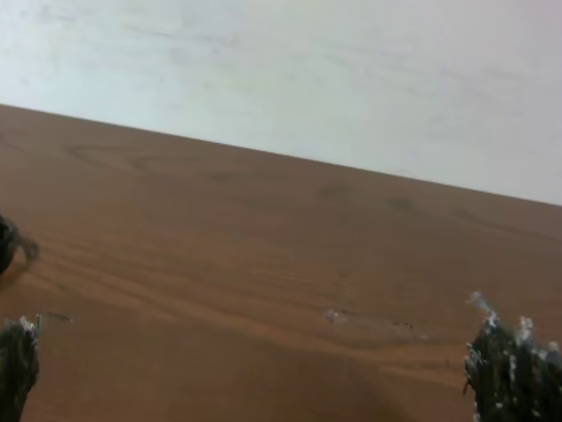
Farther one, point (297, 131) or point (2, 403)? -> point (297, 131)
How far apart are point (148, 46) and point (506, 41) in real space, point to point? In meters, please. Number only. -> 0.442
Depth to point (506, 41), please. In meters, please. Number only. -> 0.528
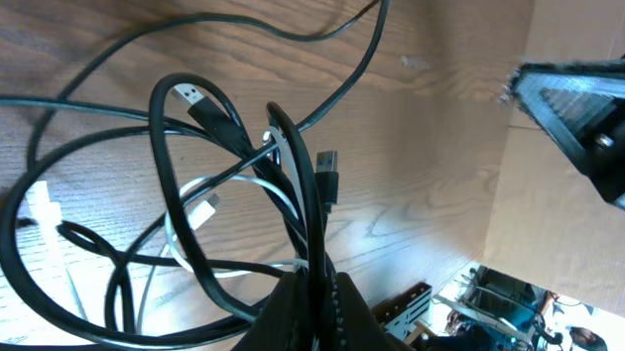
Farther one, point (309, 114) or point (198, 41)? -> point (309, 114)
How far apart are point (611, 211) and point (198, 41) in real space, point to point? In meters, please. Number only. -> 0.920
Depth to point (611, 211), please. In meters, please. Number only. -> 0.719
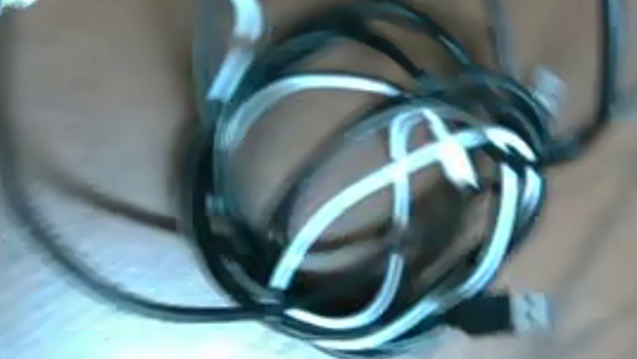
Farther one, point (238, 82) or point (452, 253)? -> point (452, 253)
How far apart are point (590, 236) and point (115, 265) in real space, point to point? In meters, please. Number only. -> 0.197
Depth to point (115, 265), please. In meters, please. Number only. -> 0.252
